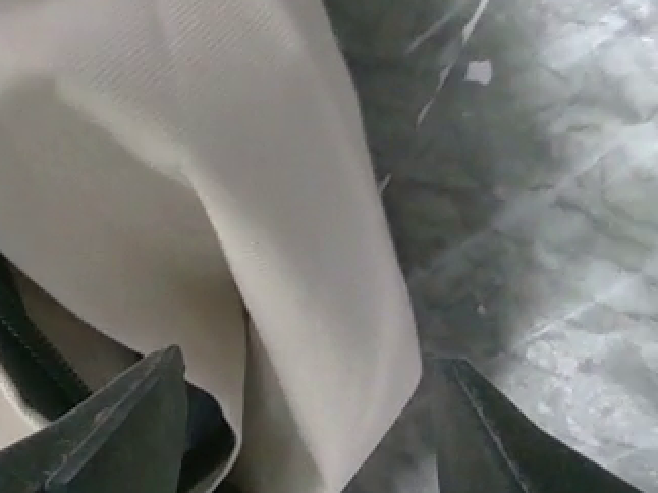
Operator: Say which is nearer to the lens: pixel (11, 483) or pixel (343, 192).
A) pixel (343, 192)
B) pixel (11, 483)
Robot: B
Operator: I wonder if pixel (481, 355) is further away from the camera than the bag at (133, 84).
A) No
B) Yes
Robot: B
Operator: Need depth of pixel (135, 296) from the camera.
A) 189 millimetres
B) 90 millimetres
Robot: A
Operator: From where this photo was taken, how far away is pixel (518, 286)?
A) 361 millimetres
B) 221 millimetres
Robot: B
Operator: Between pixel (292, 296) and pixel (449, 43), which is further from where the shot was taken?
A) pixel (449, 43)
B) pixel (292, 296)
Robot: A
